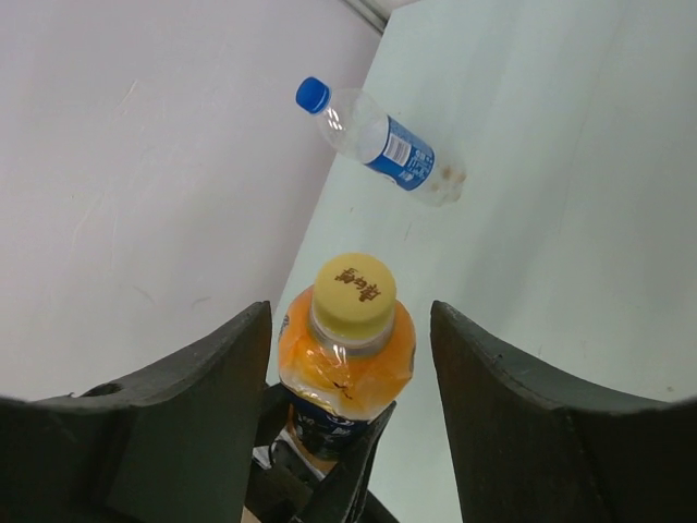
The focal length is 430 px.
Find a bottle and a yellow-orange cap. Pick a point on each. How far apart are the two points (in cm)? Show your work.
Bottle: pixel (359, 130), depth ≈ 42.8 cm
Yellow-orange cap: pixel (354, 294), depth ≈ 14.6 cm
Difference across the image ≈ 14.5 cm
Depth difference = 42.8 - 14.6 = 28.2 cm
Distance = √(difference across the image² + depth difference²) = √(14.5² + 28.2²) = 31.7 cm
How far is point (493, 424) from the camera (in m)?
0.081
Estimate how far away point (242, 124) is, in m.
0.717
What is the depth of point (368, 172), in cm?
68.6
